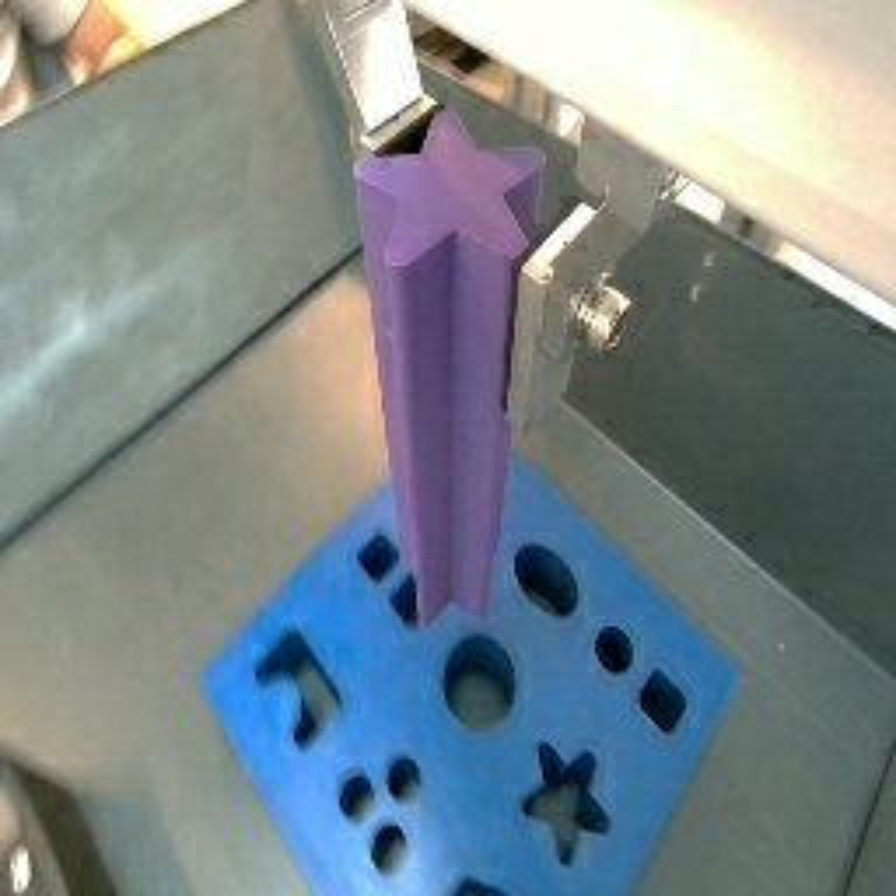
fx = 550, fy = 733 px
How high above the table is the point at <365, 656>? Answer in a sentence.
Its height is 5.0 centimetres.

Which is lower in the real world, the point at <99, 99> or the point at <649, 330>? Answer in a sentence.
It's the point at <649, 330>.

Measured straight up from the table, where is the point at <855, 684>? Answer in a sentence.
It's 0.0 centimetres up.

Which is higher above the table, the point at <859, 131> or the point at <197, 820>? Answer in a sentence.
It's the point at <859, 131>.

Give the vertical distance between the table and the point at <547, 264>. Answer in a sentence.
Its height is 29.7 centimetres.

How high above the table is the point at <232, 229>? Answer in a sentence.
It's 5.7 centimetres up.

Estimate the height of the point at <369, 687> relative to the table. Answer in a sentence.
Its height is 5.0 centimetres.

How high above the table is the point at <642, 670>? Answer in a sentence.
Its height is 5.0 centimetres.

